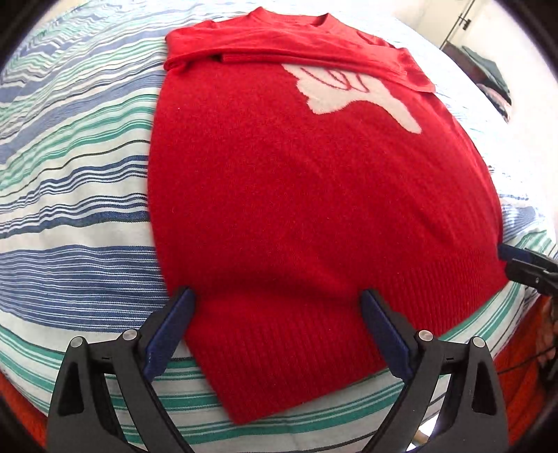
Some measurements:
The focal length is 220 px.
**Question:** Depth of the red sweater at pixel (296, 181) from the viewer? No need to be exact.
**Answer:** 12 centimetres, roughly.

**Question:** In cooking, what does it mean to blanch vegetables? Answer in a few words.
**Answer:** Boil briefly, then cool in ice water

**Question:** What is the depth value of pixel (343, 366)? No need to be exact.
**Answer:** Close to 9 centimetres.

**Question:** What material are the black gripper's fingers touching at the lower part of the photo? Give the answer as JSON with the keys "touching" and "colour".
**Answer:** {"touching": "fabric", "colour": "red"}

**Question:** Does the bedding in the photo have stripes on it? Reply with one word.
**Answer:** Yes

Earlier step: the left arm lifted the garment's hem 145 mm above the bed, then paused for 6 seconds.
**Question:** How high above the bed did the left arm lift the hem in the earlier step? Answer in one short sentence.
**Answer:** The left arm lifted the hem 145 mm above the bed.

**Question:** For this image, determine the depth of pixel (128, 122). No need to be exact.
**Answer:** Depth: 12 centimetres.

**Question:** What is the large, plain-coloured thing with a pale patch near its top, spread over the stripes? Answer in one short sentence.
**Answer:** It is a red piece of fabric, probably a garment.

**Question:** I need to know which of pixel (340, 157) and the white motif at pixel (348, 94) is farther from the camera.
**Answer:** The white motif at pixel (348, 94) is farther.

